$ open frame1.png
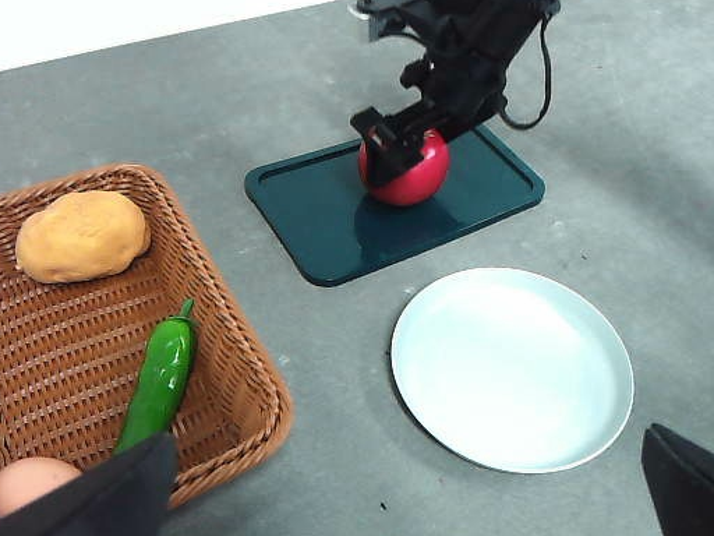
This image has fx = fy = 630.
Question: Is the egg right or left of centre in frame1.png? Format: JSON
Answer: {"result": "left"}

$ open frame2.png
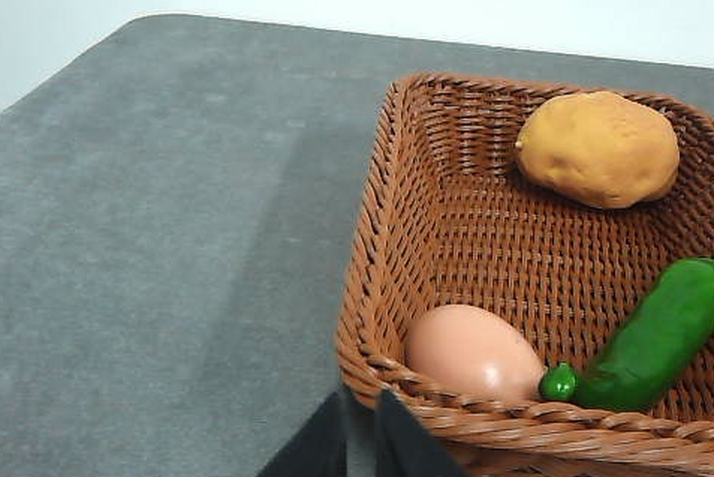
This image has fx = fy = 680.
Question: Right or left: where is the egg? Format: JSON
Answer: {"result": "right"}

